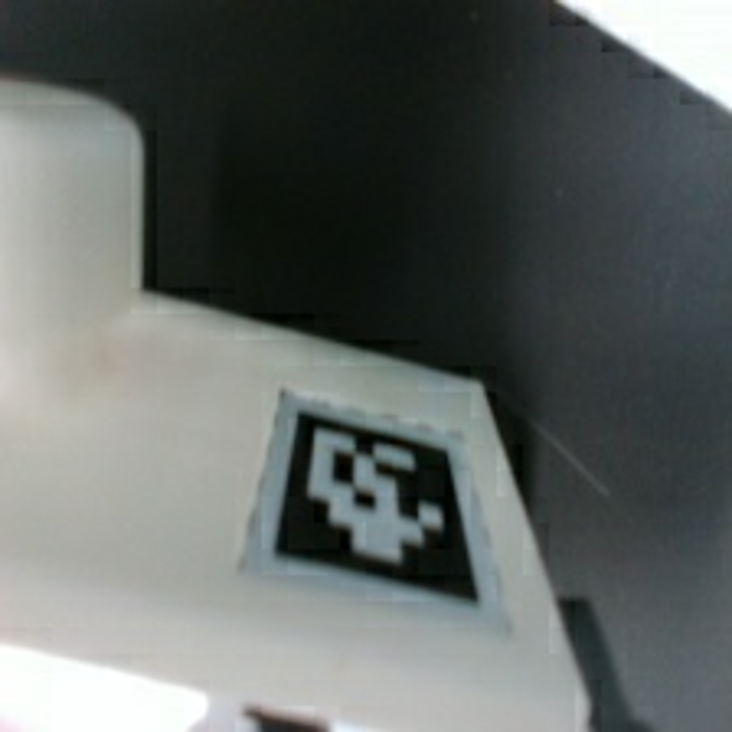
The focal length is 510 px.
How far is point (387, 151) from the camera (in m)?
0.08
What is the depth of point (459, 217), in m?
0.08
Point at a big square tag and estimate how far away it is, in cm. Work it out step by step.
Position in the image: (351, 498)
Opposite edges: (262, 480), (482, 528)
Size in the image = sqrt((482 - 262)^2 + (528 - 480)^2) = 225 px
Actual size: about 2.5 cm
Depth = focal length * actual size / size in the image = 510 * 2.5 / 225 = 5.7 cm
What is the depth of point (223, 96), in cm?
7.8
